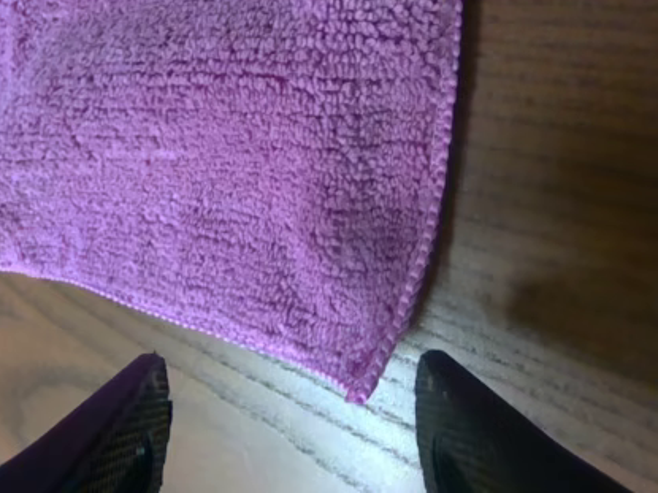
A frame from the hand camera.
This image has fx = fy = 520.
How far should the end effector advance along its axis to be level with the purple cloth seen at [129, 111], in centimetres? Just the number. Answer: 5.8
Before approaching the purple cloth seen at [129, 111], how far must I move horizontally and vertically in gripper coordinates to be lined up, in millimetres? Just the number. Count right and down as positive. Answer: [-41, -38]
